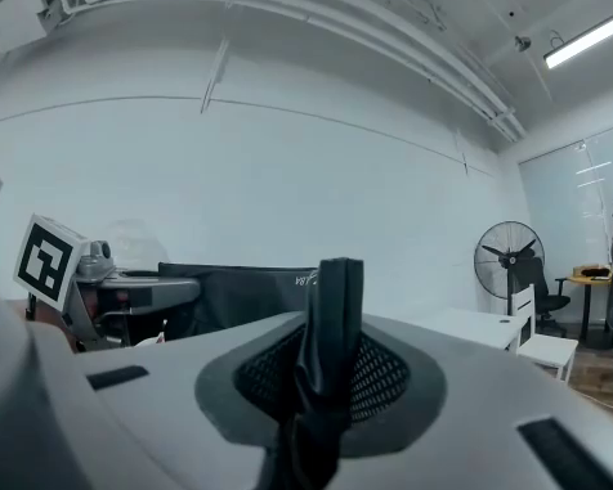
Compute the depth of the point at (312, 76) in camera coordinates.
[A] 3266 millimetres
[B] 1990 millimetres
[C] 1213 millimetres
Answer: [C] 1213 millimetres
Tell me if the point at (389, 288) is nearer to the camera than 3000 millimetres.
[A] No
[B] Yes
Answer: [B] Yes
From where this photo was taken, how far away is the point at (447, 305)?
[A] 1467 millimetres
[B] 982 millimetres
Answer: [A] 1467 millimetres
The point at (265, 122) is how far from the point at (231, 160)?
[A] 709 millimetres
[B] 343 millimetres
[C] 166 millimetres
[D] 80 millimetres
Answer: [B] 343 millimetres
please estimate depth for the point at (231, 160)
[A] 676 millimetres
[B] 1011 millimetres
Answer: [B] 1011 millimetres
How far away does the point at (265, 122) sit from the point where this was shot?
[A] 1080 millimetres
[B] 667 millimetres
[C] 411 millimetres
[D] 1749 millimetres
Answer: [A] 1080 millimetres
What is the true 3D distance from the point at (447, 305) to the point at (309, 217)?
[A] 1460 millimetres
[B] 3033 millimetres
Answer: [A] 1460 millimetres
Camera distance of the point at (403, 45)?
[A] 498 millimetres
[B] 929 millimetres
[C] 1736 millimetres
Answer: [B] 929 millimetres
